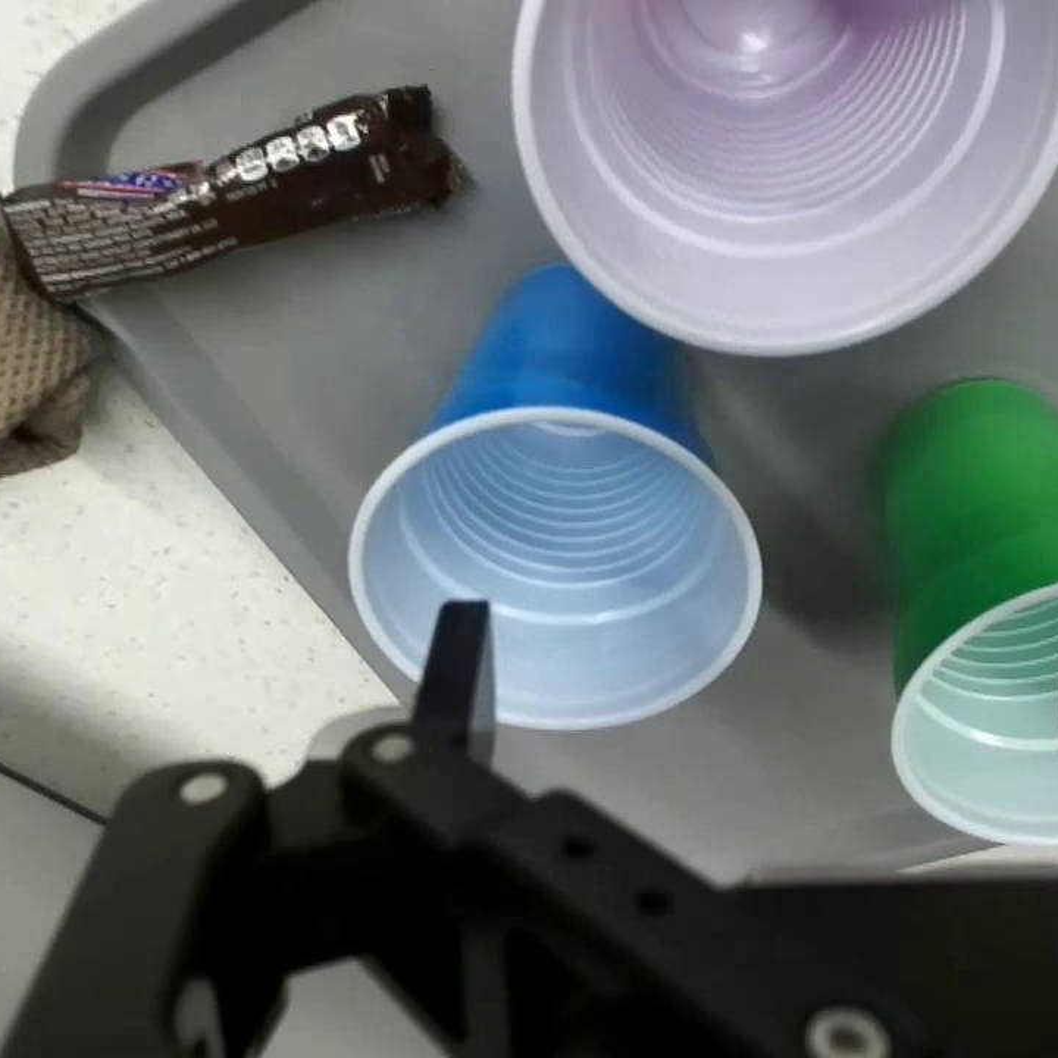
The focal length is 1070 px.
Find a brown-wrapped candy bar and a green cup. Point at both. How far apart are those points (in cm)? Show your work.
Brown-wrapped candy bar: pixel (116, 229), depth: about 28.7 cm
Green cup: pixel (1017, 526), depth: about 26.3 cm
Difference across the image: about 24.4 cm
Depth difference = 28.7 - 26.3 = 2.4 cm
Total distance = sqrt(difference across the image^2 + depth difference^2) = sqrt(24.4^2 + 2.4^2) = 24.5 cm
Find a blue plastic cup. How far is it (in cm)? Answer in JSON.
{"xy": [553, 509], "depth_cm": 30.9}
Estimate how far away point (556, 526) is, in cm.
30.5
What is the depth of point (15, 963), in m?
0.44
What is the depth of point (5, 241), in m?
0.30
